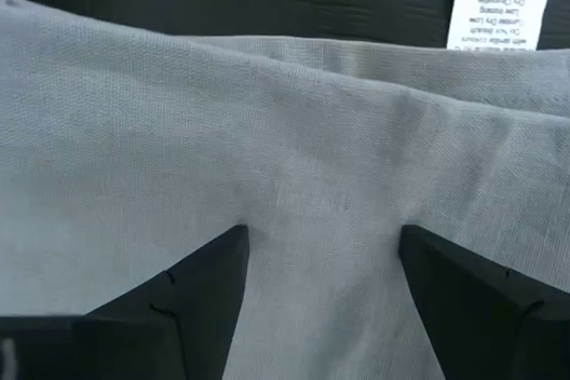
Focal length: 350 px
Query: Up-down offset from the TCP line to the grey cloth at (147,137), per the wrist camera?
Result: Move 32 millimeters up.
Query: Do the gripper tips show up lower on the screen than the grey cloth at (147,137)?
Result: Yes.
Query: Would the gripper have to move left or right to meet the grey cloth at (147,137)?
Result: Left, no doubt.
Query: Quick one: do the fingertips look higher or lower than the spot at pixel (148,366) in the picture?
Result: In the picture, the fingertips appear higher than the spot at pixel (148,366).
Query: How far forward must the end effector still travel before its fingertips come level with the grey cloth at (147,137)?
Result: That'd be 9 millimeters.
